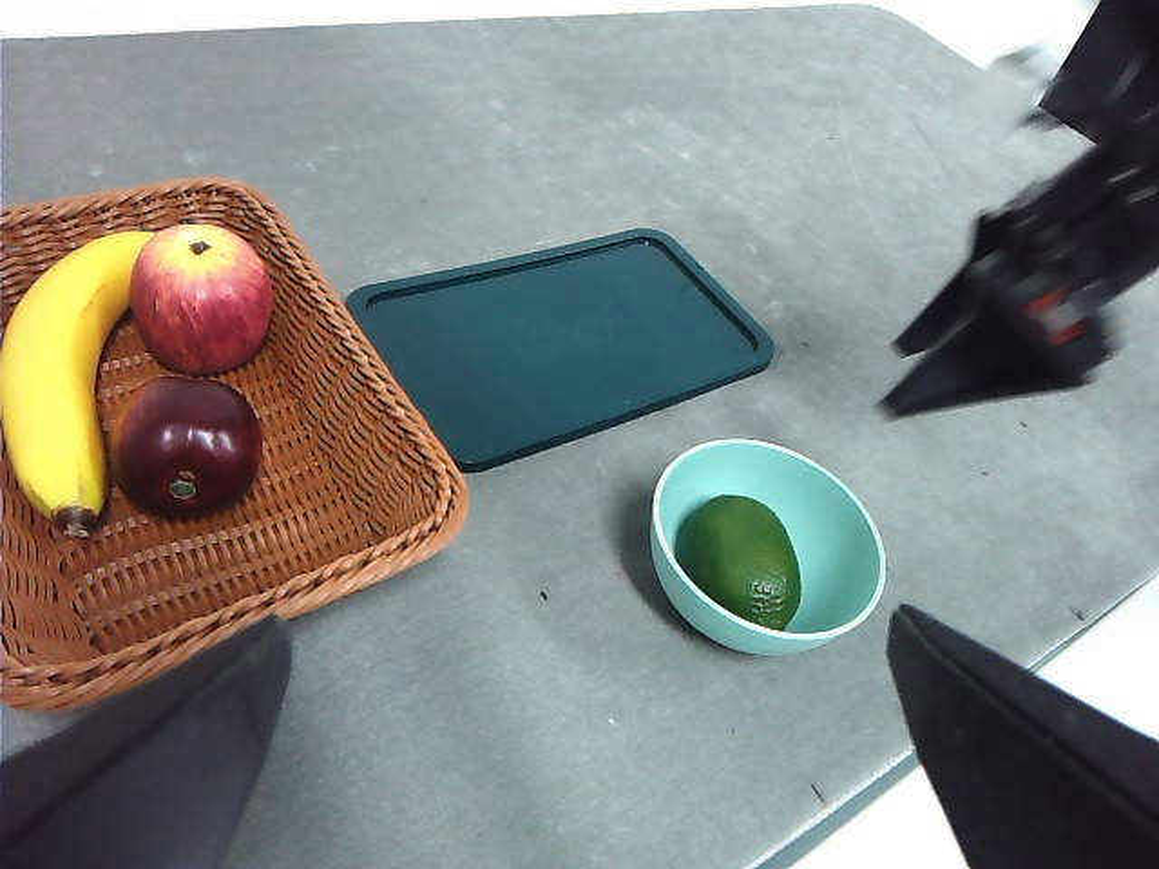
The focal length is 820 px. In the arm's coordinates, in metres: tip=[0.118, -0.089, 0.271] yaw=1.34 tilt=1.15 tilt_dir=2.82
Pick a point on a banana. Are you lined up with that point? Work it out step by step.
Banana: at (49, 373)
Spot straight below the gripper: below the picture
Gap right in the picture ≈ -0.225 m
Gap up in the picture ≈ 0.230 m
Picture right, in the arm's axes = (cos(yaw), sin(yaw)) = (cos(1.34), sin(1.34)) = (0.229, 0.973)
Picture up, in the arm's axes = (-sin(yaw), cos(yaw)) = (-0.973, 0.229)
Move = gap right × picture right + gap up × picture up = -0.225 × (0.229, 0.973) + 0.230 × (-0.973, 0.229) = (-0.275, -0.166) m
New position = tip + move = (0.118, -0.089) + (-0.275, -0.166) = (-0.157, -0.255) m
Distance to move = √((-0.275)² + (-0.166)²) = 0.321 m
Lined up (within 0.02 m)? 0.321 ≥ 0.02, so no
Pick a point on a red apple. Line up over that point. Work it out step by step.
Red apple: at (201, 301)
Spot straight below the gripper: below the picture
Gap right in the picture ≈ -0.168 m
Gap up in the picture ≈ 0.277 m
Picture right, in the arm's axes = (cos(yaw), sin(yaw)) = (cos(1.34), sin(1.34)) = (0.229, 0.973)
Picture up, in the arm's axes = (-sin(yaw), cos(yaw)) = (-0.973, 0.229)
Move = gap right × picture right + gap up × picture up = -0.168 × (0.229, 0.973) + 0.277 × (-0.973, 0.229) = (-0.308, -0.100) m
New position = tip + move = (0.118, -0.089) + (-0.308, -0.100) = (-0.190, -0.189) m
Distance to move = √((-0.308)² + (-0.100)²) = 0.324 m
Already lined up (within 0.02 m)? 0.324 ≥ 0.02, so no
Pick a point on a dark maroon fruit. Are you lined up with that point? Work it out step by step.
Dark maroon fruit: at (183, 442)
Spot straight below the gripper: below the picture
Gap right in the picture ≈ -0.150 m
Gap up in the picture ≈ 0.190 m
Picture right, in the arm's axes = (cos(yaw), sin(yaw)) = (cos(1.34), sin(1.34)) = (0.229, 0.973)
Picture up, in the arm's axes = (-sin(yaw), cos(yaw)) = (-0.973, 0.229)
Move = gap right × picture right + gap up × picture up = -0.150 × (0.229, 0.973) + 0.190 × (-0.973, 0.229) = (-0.219, -0.102) m
New position = tip + move = (0.118, -0.089) + (-0.219, -0.102) = (-0.101, -0.191) m
Distance to move = √((-0.219)² + (-0.102)²) = 0.242 m
Lined up (within 0.02 m)? 0.242 ≥ 0.02, so no
